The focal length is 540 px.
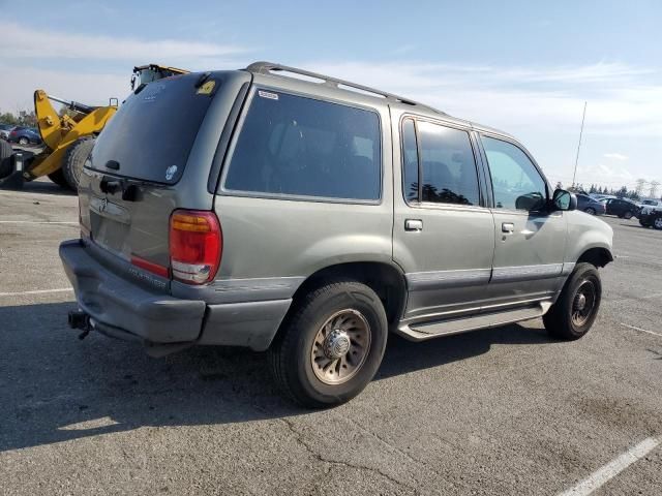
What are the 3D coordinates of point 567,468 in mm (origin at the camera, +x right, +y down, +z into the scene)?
(1337, 1249, 3027)

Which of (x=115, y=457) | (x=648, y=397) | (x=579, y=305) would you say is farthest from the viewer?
(x=579, y=305)

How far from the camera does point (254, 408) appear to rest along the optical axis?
3.35 metres

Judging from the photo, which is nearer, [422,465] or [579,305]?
[422,465]

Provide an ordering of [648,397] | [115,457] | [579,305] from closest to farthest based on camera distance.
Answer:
[115,457]
[648,397]
[579,305]

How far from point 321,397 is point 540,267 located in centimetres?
251

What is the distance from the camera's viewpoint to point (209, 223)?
275 cm

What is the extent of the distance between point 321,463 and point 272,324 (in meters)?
0.79

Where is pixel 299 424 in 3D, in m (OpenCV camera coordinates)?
(-0.19, 1.06, 3.22)

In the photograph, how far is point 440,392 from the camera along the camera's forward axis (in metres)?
3.88

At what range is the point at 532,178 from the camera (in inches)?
191

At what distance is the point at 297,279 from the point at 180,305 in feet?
2.25

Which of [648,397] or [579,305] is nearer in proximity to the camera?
[648,397]

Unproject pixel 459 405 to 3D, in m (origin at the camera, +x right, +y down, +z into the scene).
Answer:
(0.89, 1.09, 3.69)

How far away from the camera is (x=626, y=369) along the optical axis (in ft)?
15.6

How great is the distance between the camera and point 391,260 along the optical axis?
11.5 feet

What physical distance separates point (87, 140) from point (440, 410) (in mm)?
12890

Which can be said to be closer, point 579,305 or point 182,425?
point 182,425

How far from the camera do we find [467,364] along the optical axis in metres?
4.54

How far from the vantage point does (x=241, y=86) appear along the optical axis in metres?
2.98

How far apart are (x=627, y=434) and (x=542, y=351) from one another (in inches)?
61.4

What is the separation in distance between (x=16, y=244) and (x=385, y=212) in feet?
19.6

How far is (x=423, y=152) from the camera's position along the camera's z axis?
383 cm
